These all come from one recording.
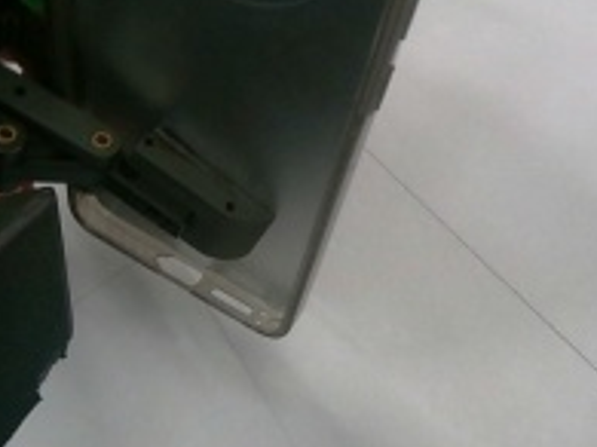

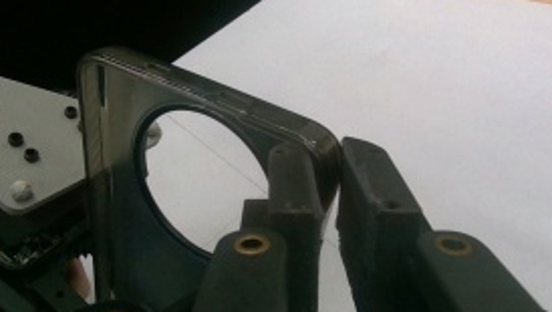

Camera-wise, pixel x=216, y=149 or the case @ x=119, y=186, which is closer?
The case @ x=119, y=186.
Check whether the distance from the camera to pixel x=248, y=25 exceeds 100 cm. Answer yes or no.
No.
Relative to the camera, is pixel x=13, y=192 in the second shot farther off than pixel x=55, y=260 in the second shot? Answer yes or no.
No.
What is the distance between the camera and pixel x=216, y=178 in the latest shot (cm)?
36.5 cm.
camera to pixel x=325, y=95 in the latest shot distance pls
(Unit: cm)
39.5 cm.
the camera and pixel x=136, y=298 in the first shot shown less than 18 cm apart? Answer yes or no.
No.
